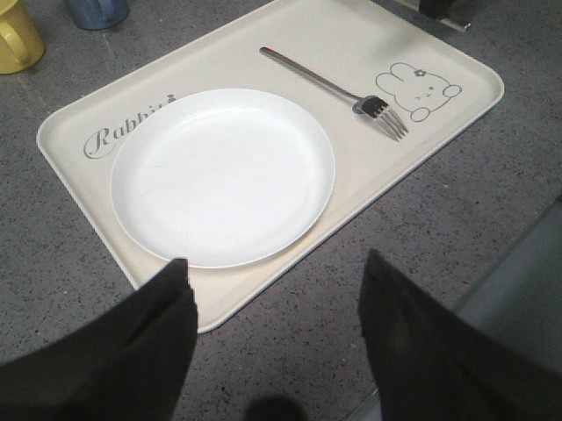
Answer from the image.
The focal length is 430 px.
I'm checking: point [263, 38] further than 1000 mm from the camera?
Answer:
No.
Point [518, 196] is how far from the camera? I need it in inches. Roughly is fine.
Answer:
14 in.
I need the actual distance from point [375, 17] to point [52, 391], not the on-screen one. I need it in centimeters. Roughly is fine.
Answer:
50 cm.
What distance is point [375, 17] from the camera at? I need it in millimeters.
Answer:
491 mm.
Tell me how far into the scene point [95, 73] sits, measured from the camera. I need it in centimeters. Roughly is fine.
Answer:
46 cm.
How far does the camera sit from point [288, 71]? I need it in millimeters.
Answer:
448 mm.
